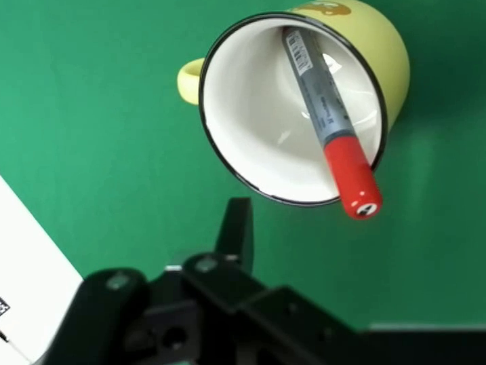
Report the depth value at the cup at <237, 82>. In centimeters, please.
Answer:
roughly 26.0 centimeters
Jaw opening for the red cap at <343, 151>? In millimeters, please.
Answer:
roughly 17 millimeters
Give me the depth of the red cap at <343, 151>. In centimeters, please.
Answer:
roughly 22.4 centimeters
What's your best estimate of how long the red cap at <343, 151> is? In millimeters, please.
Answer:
roughly 39 millimeters
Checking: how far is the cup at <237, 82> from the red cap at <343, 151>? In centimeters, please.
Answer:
roughly 7.3 centimeters
